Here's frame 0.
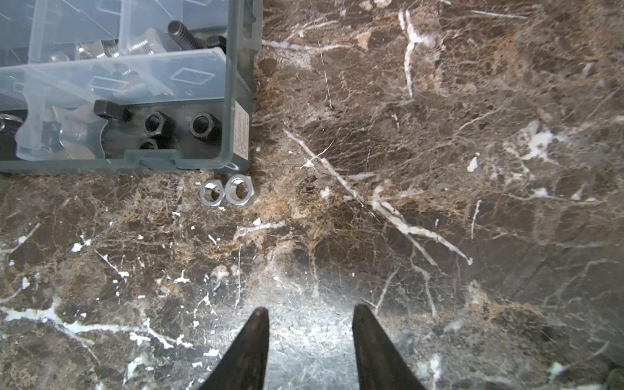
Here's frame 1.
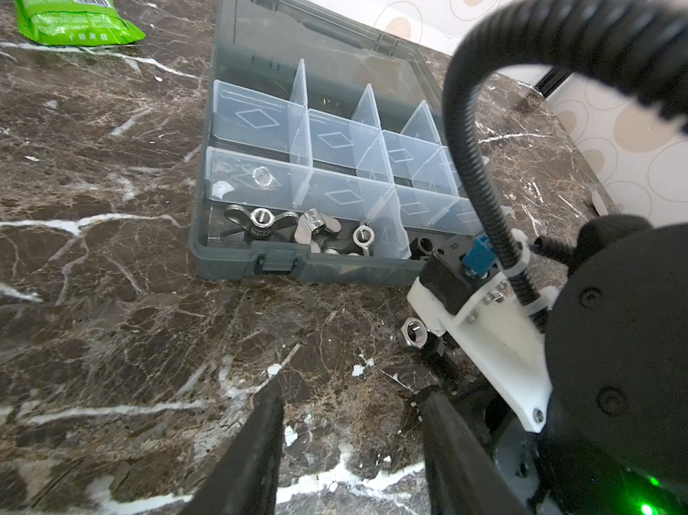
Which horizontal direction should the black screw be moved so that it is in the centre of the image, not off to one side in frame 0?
right

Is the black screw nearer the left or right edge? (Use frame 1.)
right

